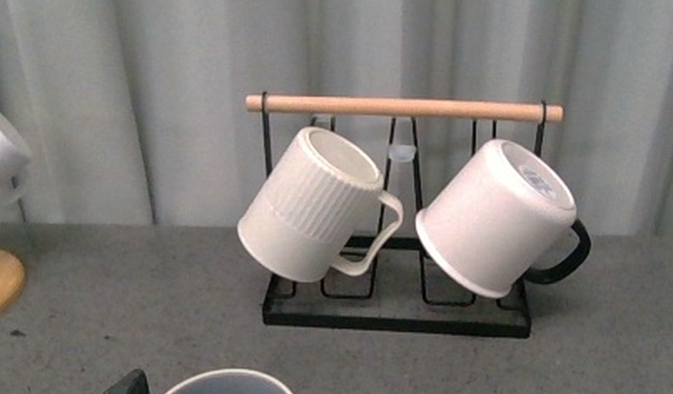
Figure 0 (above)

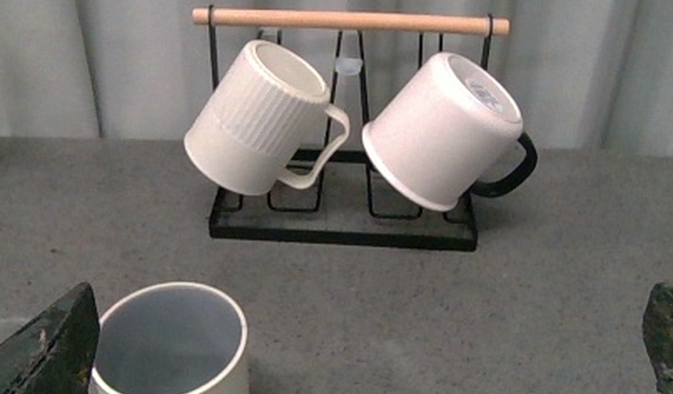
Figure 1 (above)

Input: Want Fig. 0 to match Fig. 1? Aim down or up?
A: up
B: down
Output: B
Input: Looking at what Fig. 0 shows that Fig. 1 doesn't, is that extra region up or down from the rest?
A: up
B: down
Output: A
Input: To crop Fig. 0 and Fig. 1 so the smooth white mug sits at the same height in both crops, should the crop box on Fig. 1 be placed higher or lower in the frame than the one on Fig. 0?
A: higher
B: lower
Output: A
